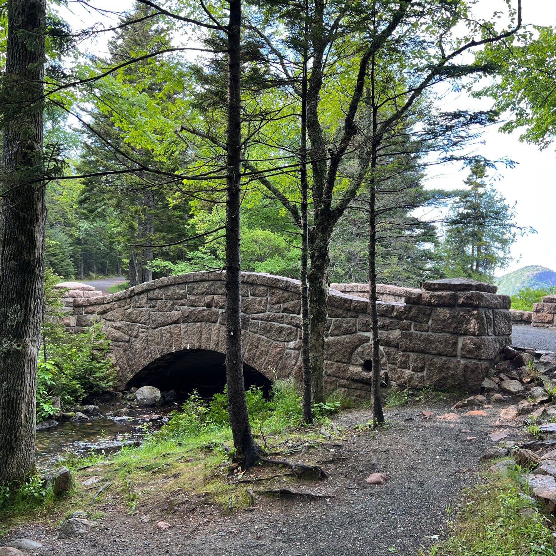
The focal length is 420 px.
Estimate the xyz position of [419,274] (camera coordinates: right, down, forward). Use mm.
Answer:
(6373, -173, 18797)

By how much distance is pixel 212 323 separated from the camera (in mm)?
8227

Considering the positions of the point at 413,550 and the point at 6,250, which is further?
the point at 6,250

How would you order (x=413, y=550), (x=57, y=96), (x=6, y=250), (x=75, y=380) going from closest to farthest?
1. (x=413, y=550)
2. (x=6, y=250)
3. (x=57, y=96)
4. (x=75, y=380)

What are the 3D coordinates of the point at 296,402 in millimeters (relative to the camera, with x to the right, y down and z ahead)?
(263, 1811, 6066)

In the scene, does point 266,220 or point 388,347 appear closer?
point 388,347

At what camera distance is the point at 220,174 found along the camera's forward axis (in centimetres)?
430

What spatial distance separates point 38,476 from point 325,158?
3.83 m

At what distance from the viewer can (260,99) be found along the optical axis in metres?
6.05

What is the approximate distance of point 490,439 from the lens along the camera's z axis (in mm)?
3883

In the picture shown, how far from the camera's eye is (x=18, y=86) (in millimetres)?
3213

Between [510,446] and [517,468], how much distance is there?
0.59 m

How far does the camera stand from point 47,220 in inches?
1200

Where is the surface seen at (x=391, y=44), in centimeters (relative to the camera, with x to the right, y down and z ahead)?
(109, -223, 398)

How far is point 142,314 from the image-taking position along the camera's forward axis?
930 centimetres

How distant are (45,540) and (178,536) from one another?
1.09 m

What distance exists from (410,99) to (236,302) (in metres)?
3.03

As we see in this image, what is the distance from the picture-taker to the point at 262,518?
2.83 metres

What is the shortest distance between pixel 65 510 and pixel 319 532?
91.9 inches

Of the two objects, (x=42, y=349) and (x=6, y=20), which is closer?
(x=6, y=20)

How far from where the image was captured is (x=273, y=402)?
21.3 feet

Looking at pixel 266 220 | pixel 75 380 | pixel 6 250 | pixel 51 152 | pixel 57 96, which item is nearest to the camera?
pixel 51 152

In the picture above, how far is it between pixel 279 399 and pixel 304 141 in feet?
12.7
